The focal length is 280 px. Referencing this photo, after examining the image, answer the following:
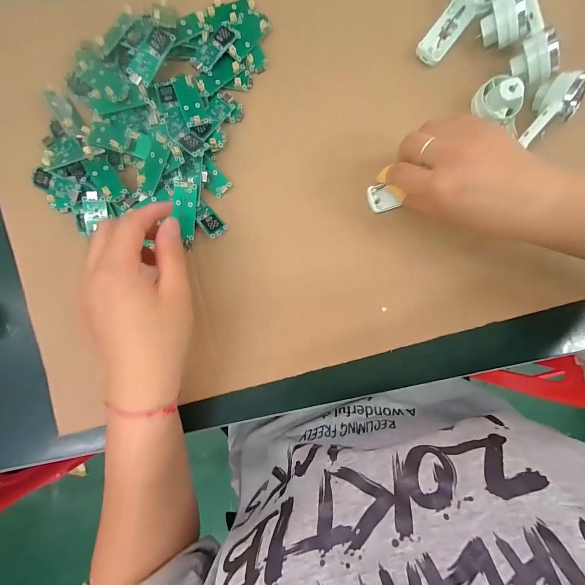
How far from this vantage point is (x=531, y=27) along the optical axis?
0.810 ft

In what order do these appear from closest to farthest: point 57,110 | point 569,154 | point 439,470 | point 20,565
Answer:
point 439,470, point 57,110, point 569,154, point 20,565

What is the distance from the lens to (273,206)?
0.868 ft

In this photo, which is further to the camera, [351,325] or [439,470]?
[351,325]

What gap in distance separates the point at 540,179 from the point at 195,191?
25.5cm

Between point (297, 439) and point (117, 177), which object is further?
point (297, 439)

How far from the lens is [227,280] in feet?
0.853

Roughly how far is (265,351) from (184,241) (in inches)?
4.86

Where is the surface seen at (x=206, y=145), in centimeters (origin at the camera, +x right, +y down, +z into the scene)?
(-7.3, -12.5, 24.2)

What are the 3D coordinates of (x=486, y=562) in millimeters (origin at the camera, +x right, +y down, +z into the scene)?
(98, 136, 143)

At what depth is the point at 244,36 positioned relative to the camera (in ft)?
0.837

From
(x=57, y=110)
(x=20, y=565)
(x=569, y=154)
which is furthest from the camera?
(x=20, y=565)

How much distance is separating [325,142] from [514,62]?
7.18 inches

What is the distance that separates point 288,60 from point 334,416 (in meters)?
0.349

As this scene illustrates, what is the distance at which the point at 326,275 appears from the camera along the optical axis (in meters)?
0.274

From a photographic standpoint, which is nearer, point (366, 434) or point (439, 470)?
point (439, 470)

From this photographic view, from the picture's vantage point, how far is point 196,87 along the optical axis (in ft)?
0.818

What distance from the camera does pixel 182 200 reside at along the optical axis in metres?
0.246

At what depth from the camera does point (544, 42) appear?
0.237 m

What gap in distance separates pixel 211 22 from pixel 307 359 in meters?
0.313

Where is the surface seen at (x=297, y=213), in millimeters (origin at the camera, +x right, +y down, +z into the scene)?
(5, -74, 268)

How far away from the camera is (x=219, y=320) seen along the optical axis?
0.841 feet

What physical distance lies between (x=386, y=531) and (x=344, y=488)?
3.5 cm
